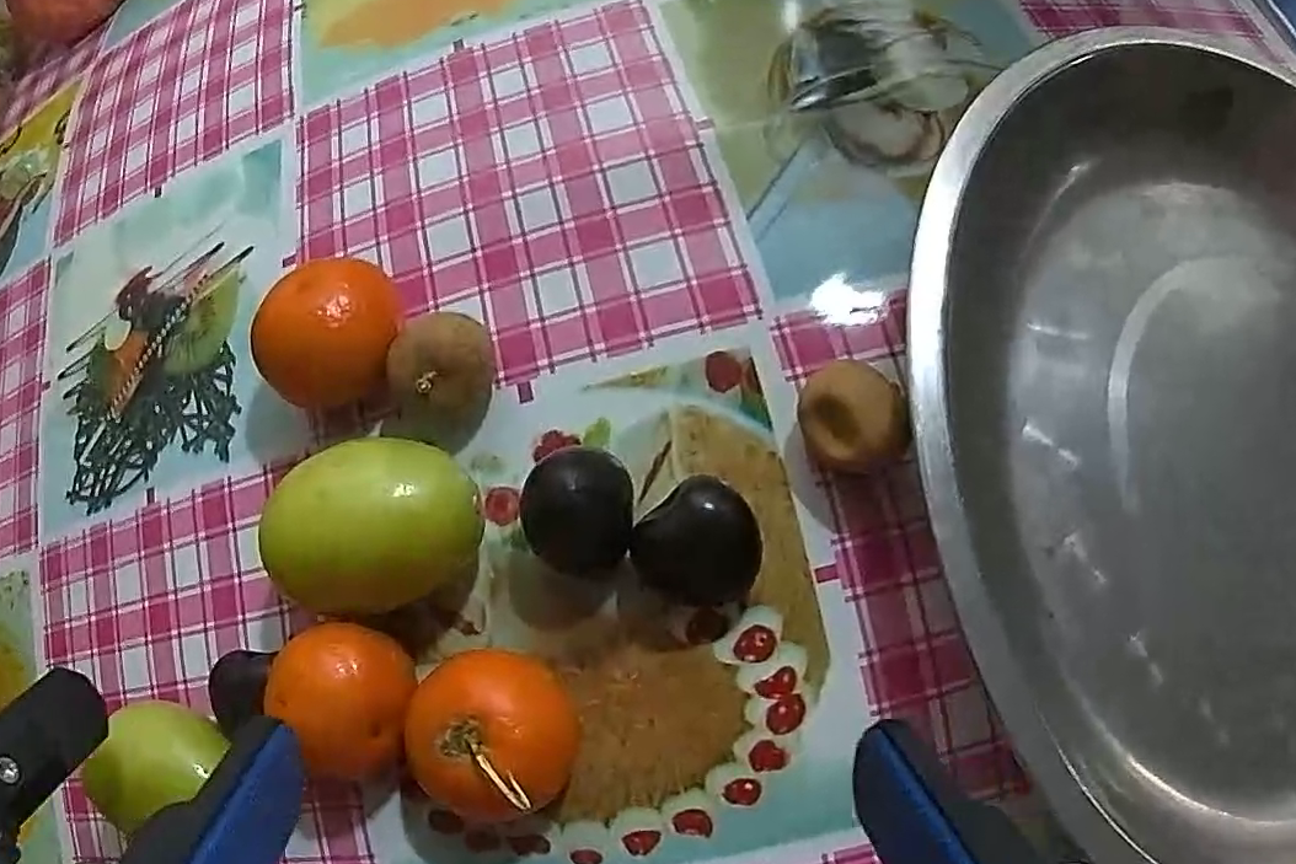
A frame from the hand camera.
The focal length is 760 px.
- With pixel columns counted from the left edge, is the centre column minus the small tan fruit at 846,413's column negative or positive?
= negative
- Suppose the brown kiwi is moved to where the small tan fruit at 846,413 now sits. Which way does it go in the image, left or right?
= right
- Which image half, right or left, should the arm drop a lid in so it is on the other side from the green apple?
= right
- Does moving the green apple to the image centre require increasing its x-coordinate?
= yes
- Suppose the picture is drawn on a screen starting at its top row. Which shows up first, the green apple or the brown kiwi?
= the brown kiwi
